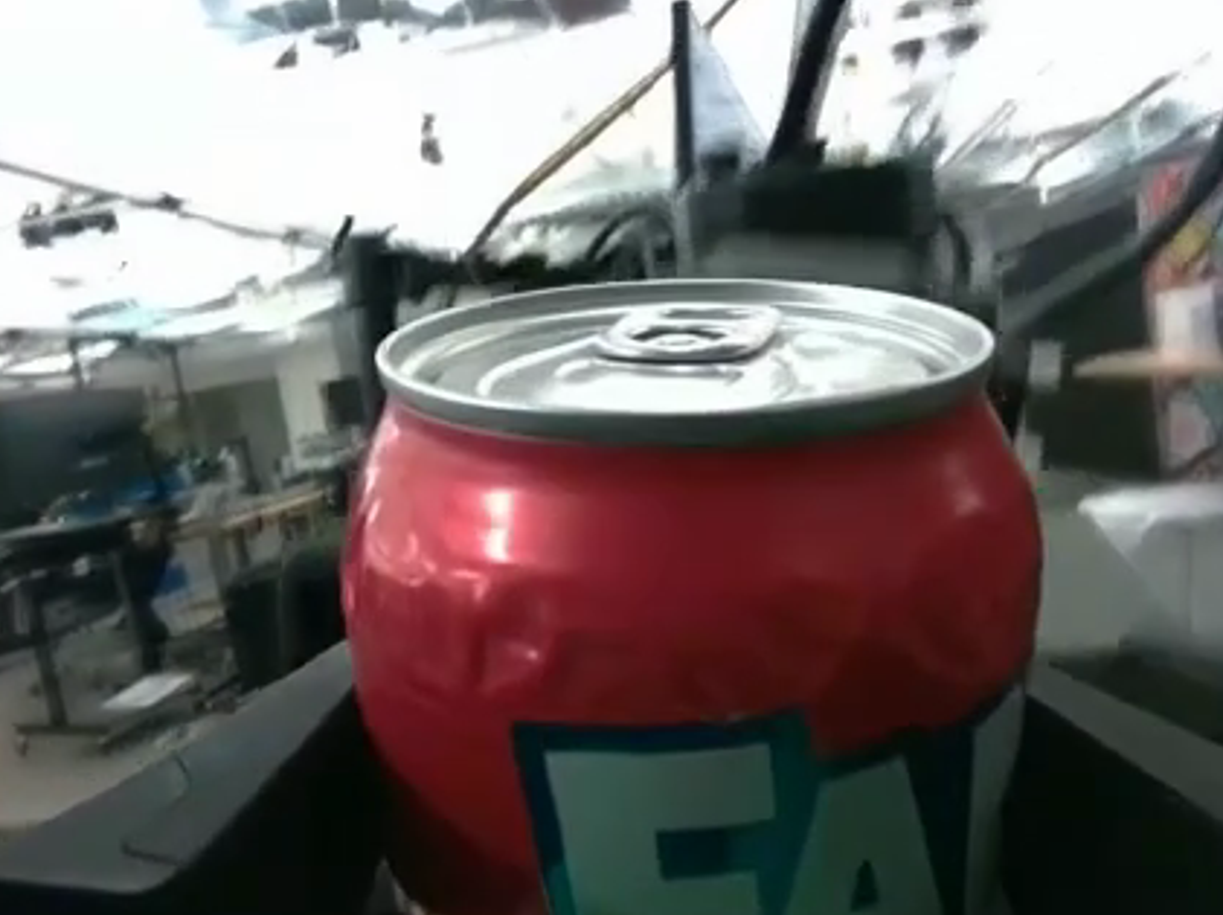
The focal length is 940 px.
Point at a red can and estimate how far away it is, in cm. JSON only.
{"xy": [695, 544], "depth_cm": 6.7}
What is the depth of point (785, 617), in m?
0.067
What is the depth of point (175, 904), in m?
0.057
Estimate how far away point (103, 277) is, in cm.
459.2
